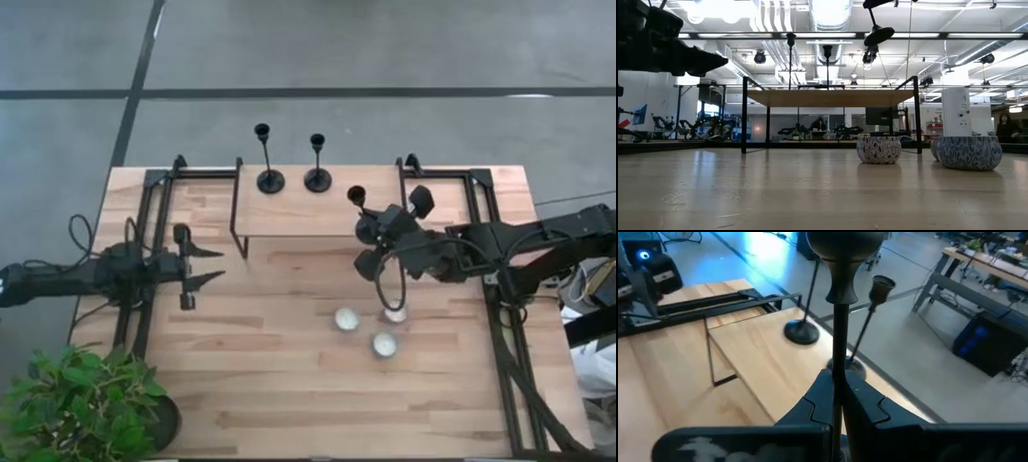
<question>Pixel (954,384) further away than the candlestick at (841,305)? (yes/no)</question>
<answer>Yes</answer>
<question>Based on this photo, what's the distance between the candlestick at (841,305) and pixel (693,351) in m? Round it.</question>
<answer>Roughly 0.52 metres</answer>
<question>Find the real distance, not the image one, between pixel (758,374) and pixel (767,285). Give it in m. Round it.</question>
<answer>Roughly 2.45 metres</answer>
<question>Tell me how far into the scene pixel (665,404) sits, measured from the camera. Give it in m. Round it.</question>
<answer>Roughly 0.40 metres</answer>
